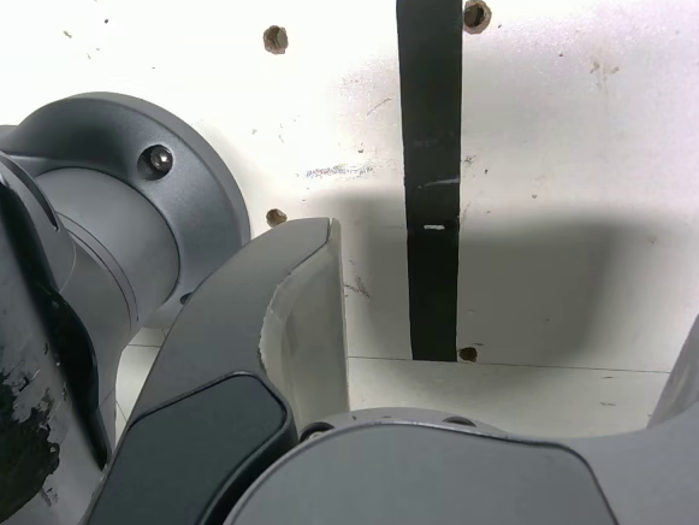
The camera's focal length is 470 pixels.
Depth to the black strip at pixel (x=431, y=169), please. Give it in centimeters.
17.1 cm

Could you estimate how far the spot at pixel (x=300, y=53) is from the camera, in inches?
6.2 in

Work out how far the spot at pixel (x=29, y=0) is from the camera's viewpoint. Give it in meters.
0.160 m

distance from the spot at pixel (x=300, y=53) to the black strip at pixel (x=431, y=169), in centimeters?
6.0 cm

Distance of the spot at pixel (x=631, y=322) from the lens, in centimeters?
19.1 cm

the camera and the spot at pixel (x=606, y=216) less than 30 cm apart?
yes

